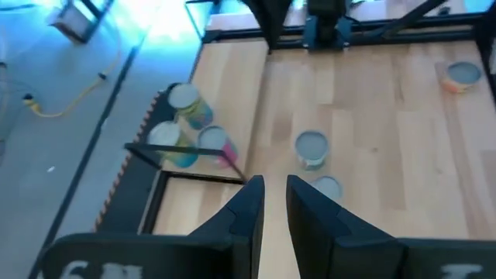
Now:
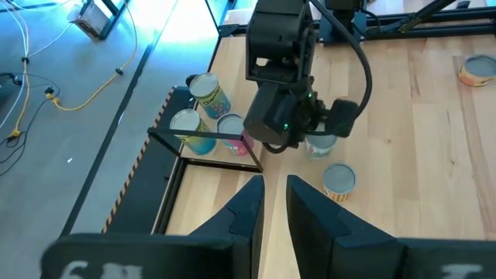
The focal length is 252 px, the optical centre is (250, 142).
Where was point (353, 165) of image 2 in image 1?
[338, 176]
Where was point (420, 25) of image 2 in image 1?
[403, 31]
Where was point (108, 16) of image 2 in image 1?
[89, 19]
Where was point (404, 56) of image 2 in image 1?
[388, 62]
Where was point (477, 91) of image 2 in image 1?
[460, 98]
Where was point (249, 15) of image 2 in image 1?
[232, 20]
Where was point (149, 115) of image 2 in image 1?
[135, 121]
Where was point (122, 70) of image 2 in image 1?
[105, 75]
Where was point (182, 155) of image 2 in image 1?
[163, 168]
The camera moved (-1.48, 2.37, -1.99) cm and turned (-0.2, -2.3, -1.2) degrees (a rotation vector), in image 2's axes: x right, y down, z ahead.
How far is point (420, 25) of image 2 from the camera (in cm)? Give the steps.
Same point in image 1: (403, 31)
Lens distortion: small
Without the rotation = (403, 31) rotated by (0.2, 2.3, 1.2) degrees = (420, 30)
Shift in y = 30 − 25 = 5 px, too small to triangulate
Depth ≈ 65.7 cm
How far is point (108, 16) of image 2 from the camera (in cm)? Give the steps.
Same point in image 1: (89, 19)
Lens distortion: small
Without the rotation = (89, 19) rotated by (0.2, 2.3, 1.2) degrees = (105, 18)
Shift in x = 105 − 108 = -3 px, too small to triangulate
Depth ≈ 271.0 cm
